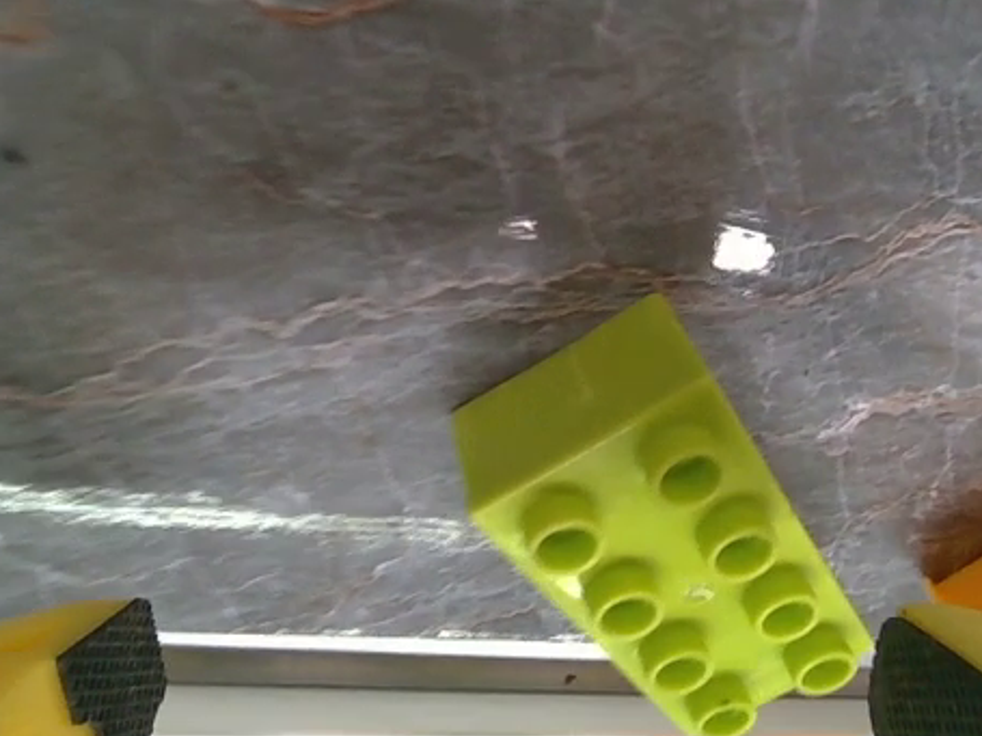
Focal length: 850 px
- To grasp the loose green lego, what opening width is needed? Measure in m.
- 0.031 metres
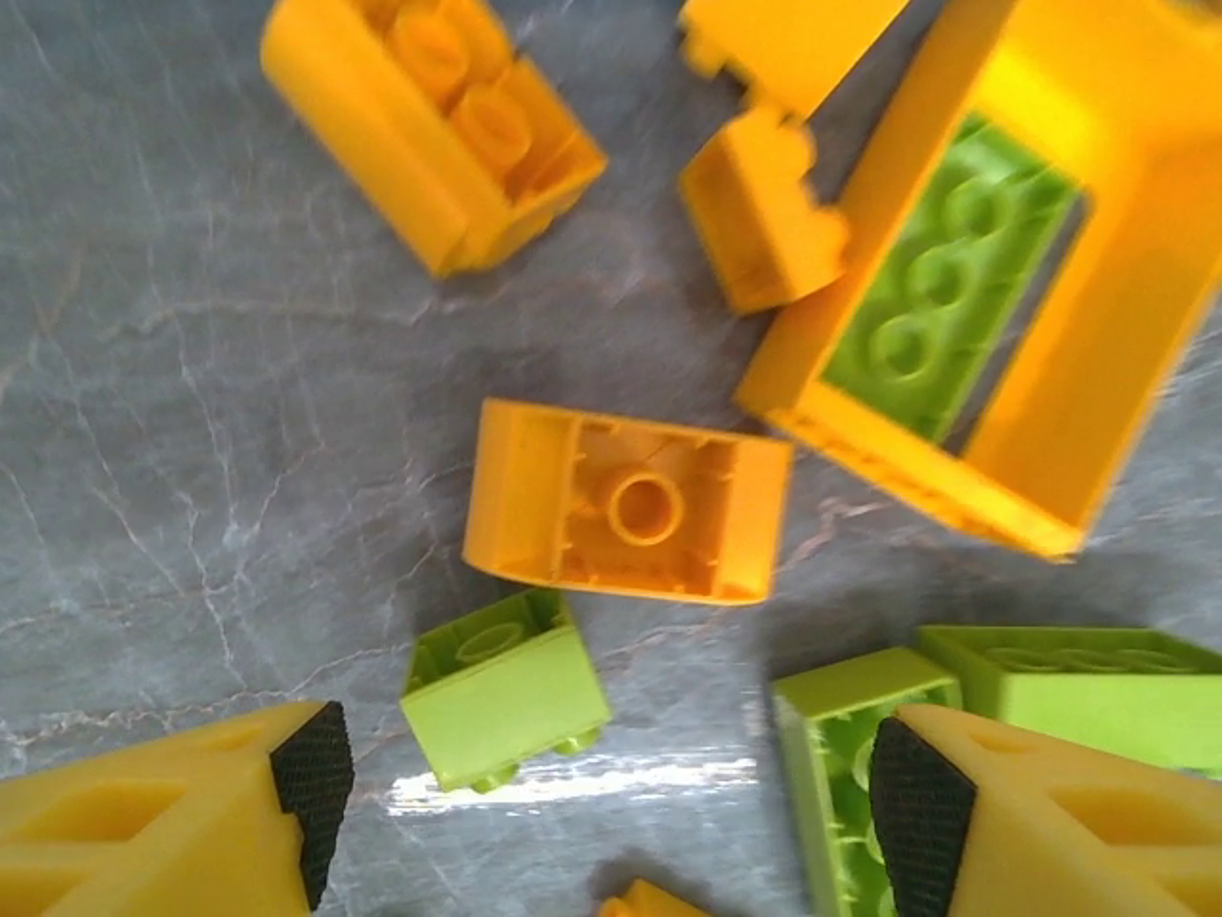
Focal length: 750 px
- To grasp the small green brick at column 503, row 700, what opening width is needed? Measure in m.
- 0.032 metres
